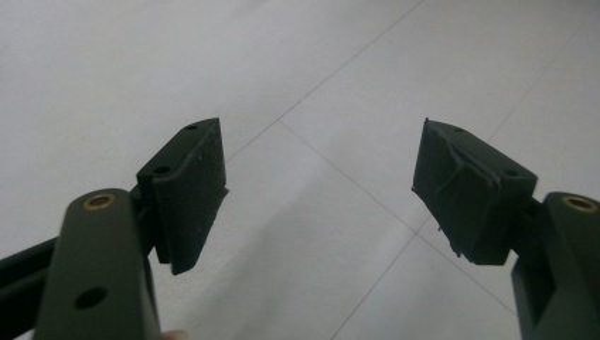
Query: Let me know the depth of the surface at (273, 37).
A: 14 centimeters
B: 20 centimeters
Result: B
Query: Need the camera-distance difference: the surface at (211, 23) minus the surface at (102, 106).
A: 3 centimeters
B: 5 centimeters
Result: A
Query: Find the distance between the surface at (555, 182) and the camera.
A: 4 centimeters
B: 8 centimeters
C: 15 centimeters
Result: C
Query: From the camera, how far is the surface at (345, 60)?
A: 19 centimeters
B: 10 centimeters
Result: A
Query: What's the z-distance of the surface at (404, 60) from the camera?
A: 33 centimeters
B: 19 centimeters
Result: B
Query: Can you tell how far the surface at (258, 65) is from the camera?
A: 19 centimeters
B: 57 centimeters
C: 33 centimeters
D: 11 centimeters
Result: A
